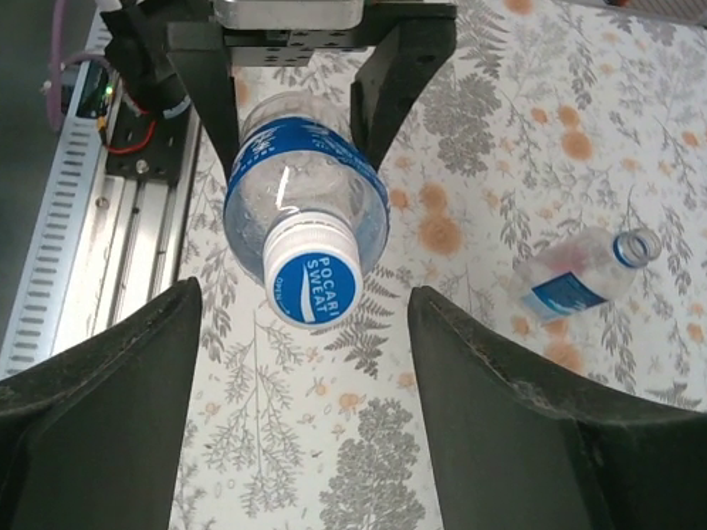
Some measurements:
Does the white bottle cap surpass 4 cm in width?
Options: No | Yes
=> No
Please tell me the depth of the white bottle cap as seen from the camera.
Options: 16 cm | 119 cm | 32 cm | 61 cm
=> 16 cm
